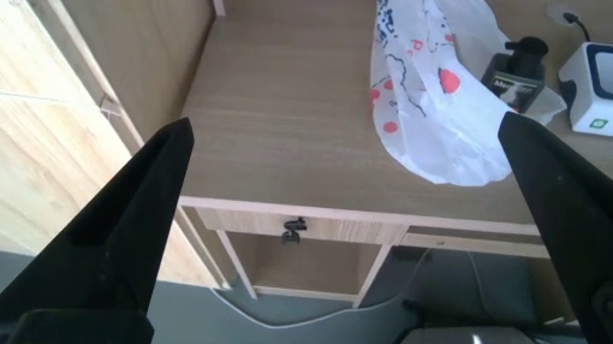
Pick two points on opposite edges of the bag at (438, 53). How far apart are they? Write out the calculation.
Real size ≈ 16.8 cm
Edges: (372, 55), (496, 53)
Apparent size = √((496 - 372)² + (55 - 53)²) = 124 px
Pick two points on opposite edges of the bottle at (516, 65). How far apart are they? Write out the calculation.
Real size ≈ 5.7 cm
Edges: (501, 53), (543, 87)
Apparent size = √((543 - 501)² + (87 - 53)²) = 54 px
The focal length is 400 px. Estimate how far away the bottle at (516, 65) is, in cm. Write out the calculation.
Depth = focal length × real size / apparent size = 400 × 5.7 / 54 = 42.2 cm
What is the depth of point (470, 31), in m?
0.55
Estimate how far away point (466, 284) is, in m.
1.04
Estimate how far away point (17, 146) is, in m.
0.49
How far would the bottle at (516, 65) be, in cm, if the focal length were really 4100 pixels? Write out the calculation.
Depth = focal length × real size / apparent size = 4100 × 5.7 / 54 = 432.8 cm
